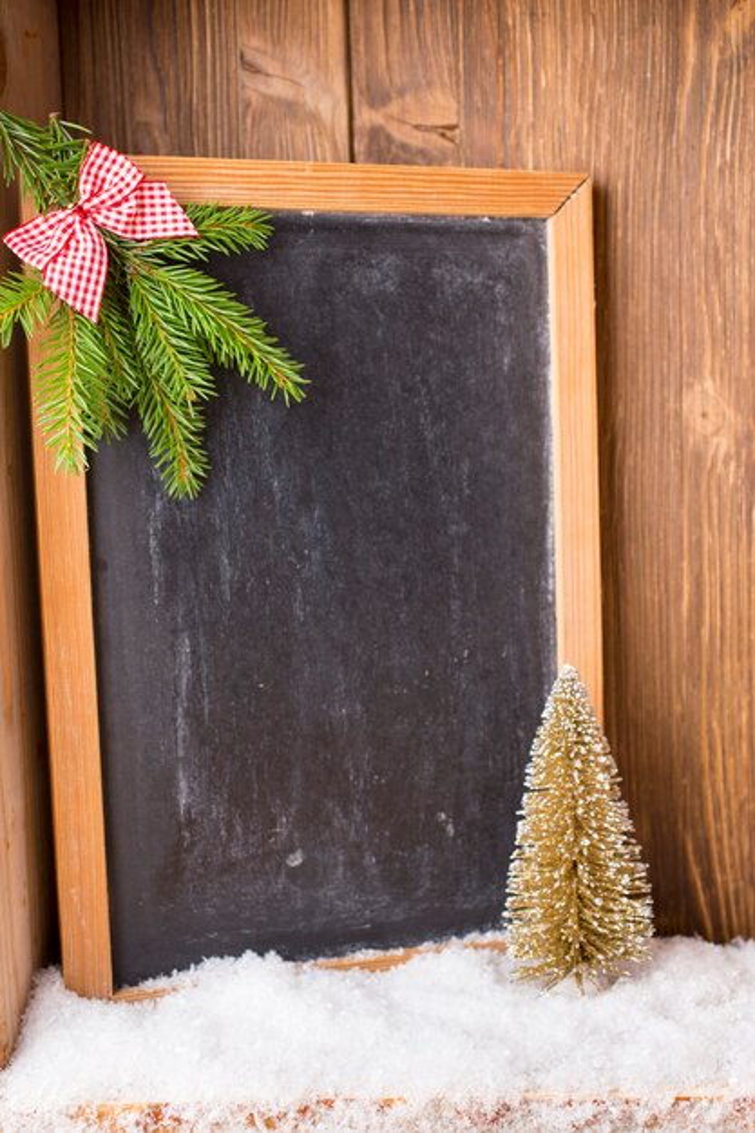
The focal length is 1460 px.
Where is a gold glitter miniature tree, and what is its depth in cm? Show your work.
Location: (574, 855)
Opposite edges: (567, 666), (582, 985)
Span in pixels = sqrt((582 - 567)**2 + (985 - 666)**2) = 319 px
Real span ~ 10.5 cm
Distance = focal length * real span / span in pixels = 1460 * 10.5 / 319 = 48.1 cm
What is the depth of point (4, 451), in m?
0.464
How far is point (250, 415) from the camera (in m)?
0.488
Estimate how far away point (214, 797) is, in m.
0.495
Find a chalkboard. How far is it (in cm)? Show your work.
Location: (337, 605)
Opposite edges: (239, 952), (440, 219)
Span in pixels = sqrt((440 - 239)**2 + (952 - 219)**2) = 760 px
Real span ~ 26.1 cm
Distance = focal length * real span / span in pixels = 1460 * 26.1 / 760 = 50.1 cm
